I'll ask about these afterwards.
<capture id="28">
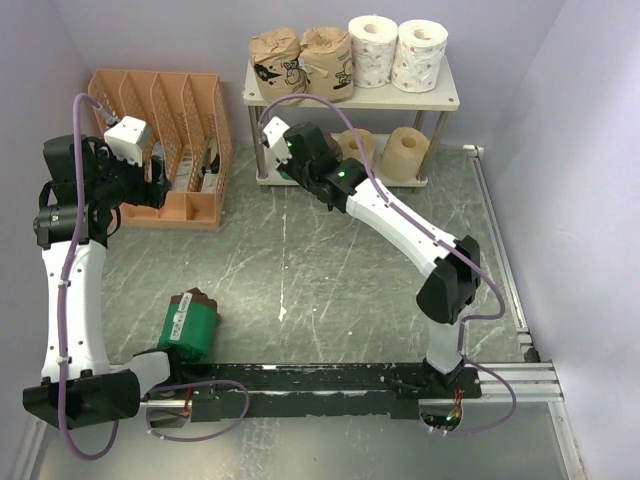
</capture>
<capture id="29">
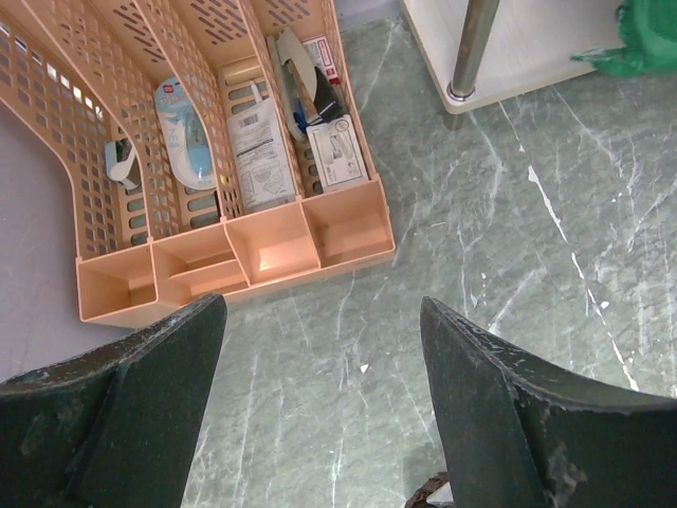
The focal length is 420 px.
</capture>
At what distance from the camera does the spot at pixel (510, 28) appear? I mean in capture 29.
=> approximately 46.5 cm
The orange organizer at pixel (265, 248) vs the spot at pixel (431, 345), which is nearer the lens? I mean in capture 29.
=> the spot at pixel (431, 345)
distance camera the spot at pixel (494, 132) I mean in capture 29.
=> approximately 50.5 cm
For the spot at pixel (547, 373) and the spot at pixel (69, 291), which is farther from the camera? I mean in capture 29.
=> the spot at pixel (69, 291)
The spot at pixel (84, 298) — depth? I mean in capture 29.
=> approximately 42.1 cm
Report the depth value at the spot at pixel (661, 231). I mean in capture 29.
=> approximately 45.3 cm
